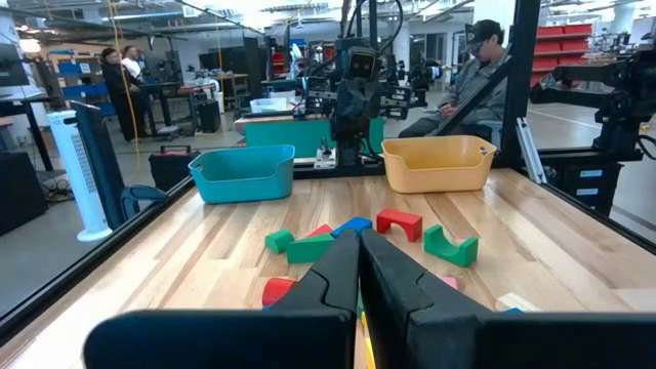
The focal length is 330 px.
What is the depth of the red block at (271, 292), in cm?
35.0
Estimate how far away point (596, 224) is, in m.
0.48
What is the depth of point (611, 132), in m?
0.71
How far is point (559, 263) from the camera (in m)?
0.40
